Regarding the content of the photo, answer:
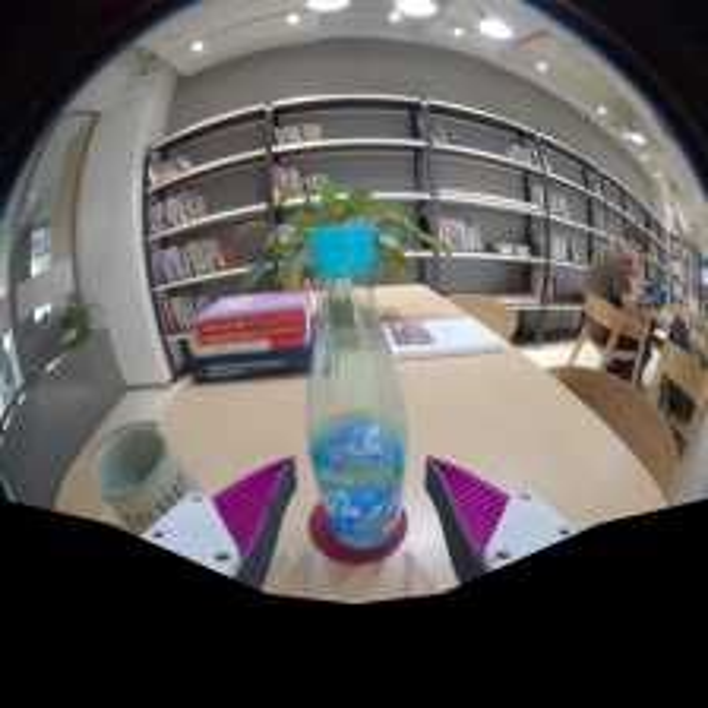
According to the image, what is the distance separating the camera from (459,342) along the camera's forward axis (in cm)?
52.1

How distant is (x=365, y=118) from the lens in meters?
1.573

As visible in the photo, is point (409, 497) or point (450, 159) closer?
point (409, 497)

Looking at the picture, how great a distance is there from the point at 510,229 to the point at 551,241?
0.432 meters

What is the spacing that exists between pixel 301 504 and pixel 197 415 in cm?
24.1

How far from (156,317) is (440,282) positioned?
238.2 centimetres

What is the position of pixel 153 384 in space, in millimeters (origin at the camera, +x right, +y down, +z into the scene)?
(-1763, 270, 1924)

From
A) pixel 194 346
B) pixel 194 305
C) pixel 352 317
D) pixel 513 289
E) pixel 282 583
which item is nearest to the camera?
pixel 352 317

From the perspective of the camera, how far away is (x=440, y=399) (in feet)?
1.248

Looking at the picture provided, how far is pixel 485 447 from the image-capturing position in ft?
0.934

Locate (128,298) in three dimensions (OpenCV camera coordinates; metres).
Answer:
(-1.820, -0.436, 1.603)

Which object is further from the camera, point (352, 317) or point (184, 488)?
point (184, 488)

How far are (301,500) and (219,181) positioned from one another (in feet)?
7.616

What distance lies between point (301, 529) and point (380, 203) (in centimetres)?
74.2

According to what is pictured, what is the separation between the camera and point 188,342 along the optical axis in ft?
7.409

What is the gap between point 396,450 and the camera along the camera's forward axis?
14.7 cm

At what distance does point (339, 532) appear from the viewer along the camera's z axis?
18.1 cm

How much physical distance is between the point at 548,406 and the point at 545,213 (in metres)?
2.253

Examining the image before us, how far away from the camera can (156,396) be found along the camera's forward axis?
1.796 m

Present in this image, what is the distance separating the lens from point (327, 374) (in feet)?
0.432

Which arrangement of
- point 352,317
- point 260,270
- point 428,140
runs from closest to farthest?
point 352,317 < point 260,270 < point 428,140

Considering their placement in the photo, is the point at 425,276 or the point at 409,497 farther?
the point at 425,276

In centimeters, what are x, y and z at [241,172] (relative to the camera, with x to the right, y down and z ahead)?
(-88.2, -140.8, 167.0)
